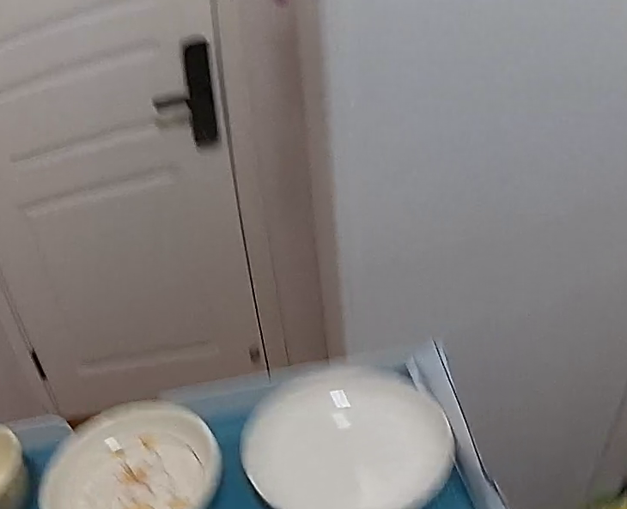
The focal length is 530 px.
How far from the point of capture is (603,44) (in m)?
0.50

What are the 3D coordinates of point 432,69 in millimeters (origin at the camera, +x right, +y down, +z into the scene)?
(114, -195, 515)

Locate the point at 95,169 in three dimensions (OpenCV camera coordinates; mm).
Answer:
(-559, -245, 1288)

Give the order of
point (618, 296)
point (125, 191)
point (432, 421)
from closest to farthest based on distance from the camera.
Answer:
point (432, 421)
point (618, 296)
point (125, 191)

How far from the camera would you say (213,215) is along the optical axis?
1378mm

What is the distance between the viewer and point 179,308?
148.7 cm

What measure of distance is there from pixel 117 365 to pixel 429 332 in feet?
3.91

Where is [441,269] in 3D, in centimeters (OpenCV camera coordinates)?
(15.3, 1.5, 62.5)

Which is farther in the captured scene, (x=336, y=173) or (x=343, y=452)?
(x=336, y=173)

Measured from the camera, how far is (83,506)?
16.24 inches

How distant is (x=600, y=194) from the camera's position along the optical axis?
0.59 meters

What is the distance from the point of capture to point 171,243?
1400 millimetres

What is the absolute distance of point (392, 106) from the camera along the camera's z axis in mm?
532

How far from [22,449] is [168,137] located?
96.7 centimetres

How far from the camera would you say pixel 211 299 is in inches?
58.56

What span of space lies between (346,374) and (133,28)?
104.9 cm

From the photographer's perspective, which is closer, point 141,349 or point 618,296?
point 618,296

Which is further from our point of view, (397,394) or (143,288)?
(143,288)

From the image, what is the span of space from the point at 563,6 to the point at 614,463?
0.81 meters

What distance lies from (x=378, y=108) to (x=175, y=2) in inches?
33.71

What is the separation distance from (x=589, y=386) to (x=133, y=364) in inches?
51.11

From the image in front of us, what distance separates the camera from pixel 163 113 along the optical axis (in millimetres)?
1251

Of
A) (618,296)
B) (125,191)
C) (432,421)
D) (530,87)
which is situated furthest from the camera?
(125,191)
